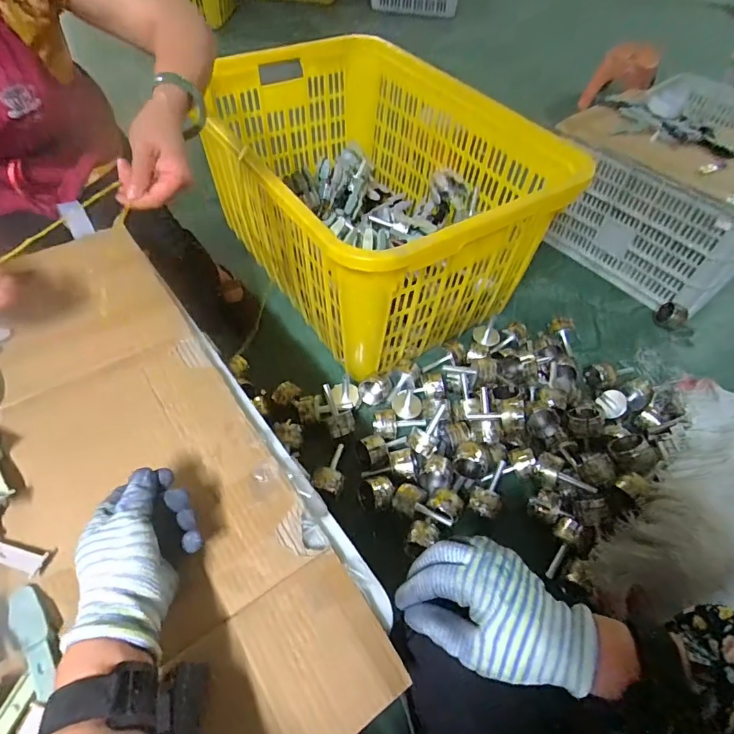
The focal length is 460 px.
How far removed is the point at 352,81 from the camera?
1.367 metres

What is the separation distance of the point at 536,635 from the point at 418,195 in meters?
1.306

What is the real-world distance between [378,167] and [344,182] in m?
0.187

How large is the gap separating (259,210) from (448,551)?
2.830 ft

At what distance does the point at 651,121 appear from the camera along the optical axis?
1438mm

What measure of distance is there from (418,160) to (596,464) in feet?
3.215

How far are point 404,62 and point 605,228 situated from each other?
78.6 cm

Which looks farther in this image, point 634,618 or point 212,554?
point 634,618

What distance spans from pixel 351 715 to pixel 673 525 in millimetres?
652

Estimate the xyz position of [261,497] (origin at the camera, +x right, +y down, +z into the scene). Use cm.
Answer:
(-10.0, 12.4, 43.6)

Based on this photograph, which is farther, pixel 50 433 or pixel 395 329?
pixel 395 329

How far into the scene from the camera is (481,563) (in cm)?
33.3

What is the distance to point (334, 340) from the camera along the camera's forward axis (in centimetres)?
100.1

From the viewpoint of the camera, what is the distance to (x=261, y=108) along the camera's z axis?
125.4 cm

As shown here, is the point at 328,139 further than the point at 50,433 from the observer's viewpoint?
Yes

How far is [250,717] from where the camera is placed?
33.0 cm

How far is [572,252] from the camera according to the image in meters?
1.552

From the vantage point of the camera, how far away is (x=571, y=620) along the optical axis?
0.326m

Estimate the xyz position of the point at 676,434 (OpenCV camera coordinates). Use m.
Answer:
(0.619, 0.135, 0.918)

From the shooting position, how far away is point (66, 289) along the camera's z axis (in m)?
0.587

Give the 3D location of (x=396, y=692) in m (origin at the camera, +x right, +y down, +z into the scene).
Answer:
(0.022, 0.244, 0.344)

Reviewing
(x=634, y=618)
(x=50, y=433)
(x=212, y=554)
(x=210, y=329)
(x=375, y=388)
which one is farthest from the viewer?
(x=375, y=388)

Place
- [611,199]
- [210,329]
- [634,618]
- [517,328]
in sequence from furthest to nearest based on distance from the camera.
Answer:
[611,199] > [517,328] > [210,329] > [634,618]
